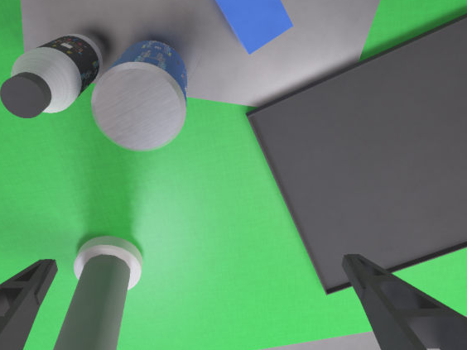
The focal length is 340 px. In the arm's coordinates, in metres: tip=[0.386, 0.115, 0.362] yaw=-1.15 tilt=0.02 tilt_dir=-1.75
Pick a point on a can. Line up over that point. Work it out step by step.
Can: at (142, 97)
Going straight down, the gripper lands at: (193, 78)
Gap right in the image: about -0.040 m
Gap up in the image: about 0.014 m, ignoring height (the point only appears below the landing spot because of the viewpoint)
Image right, in the arm's axes = (cos(yaw), sin(yaw)) = (cos(-1.15), sin(-1.15)) = (0.408, -0.913)
Image up, in the arm's axes = (-sin(yaw), cos(yaw)) = (0.913, 0.408)
Move = gap right * image right + gap up * image up = -0.040 * (0.408, -0.913) + 0.014 * (0.913, 0.408) = (-0.004, 0.042) m
New position = tip + move = (0.386, 0.115) + (-0.004, 0.042) = (0.382, 0.157) m
Length of the move = sqrt((-0.004)^2 + 0.042^2) = 0.042 m
Lined up already (within 0.02 m)? 0.042 >= 0.02, so no
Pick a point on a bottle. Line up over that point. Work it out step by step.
Bottle: at (51, 76)
Going straight down, the gripper lands at: (193, 78)
Gap right in the image: about -0.106 m
Gap up in the image: about 0.030 m
Image right, in the arm's axes = (cos(yaw), sin(yaw)) = (cos(-1.15), sin(-1.15)) = (0.408, -0.913)
Image up, in the arm's axes = (-sin(yaw), cos(yaw)) = (0.913, 0.408)
Move = gap right * image right + gap up * image up = -0.106 * (0.408, -0.913) + 0.030 * (0.913, 0.408) = (-0.016, 0.109) m
New position = tip + move = (0.386, 0.115) + (-0.016, 0.109) = (0.370, 0.224) m
Length of the move = sqrt((-0.016)^2 + 0.109^2) = 0.110 m
Lined up already (within 0.02 m)? 0.110 >= 0.02, so no
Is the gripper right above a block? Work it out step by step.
Block: at (250, 2)
Going straight down, the gripper lands at: (193, 78)
Gap right in the image: about 0.048 m
Gap up in the image: about 0.076 m
Image right, in the arm's axes = (cos(yaw), sin(yaw)) = (cos(-1.15), sin(-1.15)) = (0.408, -0.913)
Image up, in the arm's axes = (-sin(yaw), cos(yaw)) = (0.913, 0.408)
Move = gap right * image right + gap up * image up = 0.048 * (0.408, -0.913) + 0.076 * (0.913, 0.408) = (0.089, -0.013) m
New position = tip + move = (0.386, 0.115) + (0.089, -0.013) = (0.475, 0.102) m
Length of the move = sqrt(0.089^2 + (-0.013)^2) = 0.090 m
Lined up (within 0.02 m)? 0.090 >= 0.02, so no
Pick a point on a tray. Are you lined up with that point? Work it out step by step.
Tray: at (376, 155)
Going straight down, the gripper lands at: (193, 78)
Gap right in the image: about 0.219 m
Gap up in the image: about -0.097 m
Image right, in the arm's axes = (cos(yaw), sin(yaw)) = (cos(-1.15), sin(-1.15)) = (0.408, -0.913)
Image up, in the arm's axes = (-sin(yaw), cos(yaw)) = (0.913, 0.408)
Move = gap right * image right + gap up * image up = 0.219 * (0.408, -0.913) + (-0.097) * (0.913, 0.408) = (0.001, -0.240) m
New position = tip + move = (0.386, 0.115) + (0.001, -0.240) = (0.387, -0.125) m
Length of the move = sqrt(0.001^2 + (-0.240)^2) = 0.240 m
Lined up (within 0.02 m)? 0.240 >= 0.02, so no
